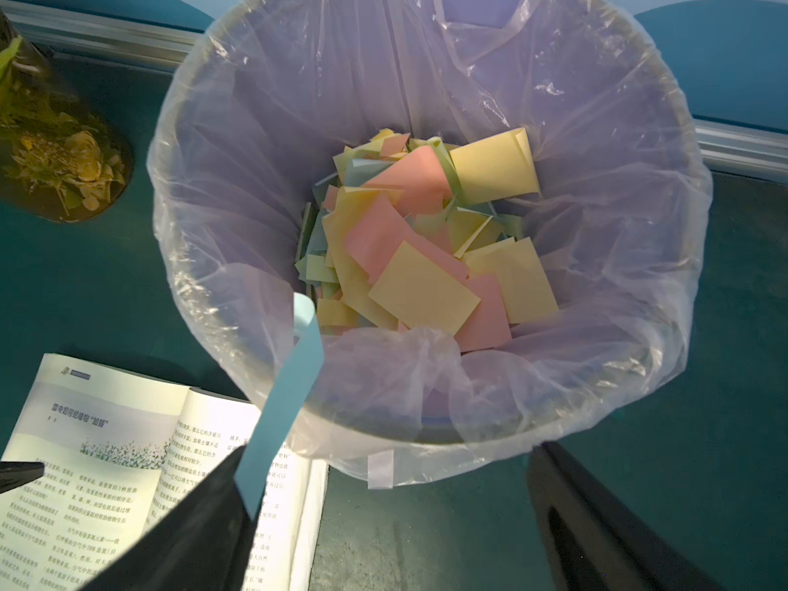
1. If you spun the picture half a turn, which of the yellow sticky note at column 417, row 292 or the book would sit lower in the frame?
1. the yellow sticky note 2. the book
1
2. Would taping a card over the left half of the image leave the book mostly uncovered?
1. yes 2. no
2
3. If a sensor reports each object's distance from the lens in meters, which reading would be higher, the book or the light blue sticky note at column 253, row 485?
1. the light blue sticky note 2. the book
2
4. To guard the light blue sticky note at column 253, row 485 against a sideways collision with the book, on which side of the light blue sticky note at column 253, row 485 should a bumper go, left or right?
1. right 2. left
2
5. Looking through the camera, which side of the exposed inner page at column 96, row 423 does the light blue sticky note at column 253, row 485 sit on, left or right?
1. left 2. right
2
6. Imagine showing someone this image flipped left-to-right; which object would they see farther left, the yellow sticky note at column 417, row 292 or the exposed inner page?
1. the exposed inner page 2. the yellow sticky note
2
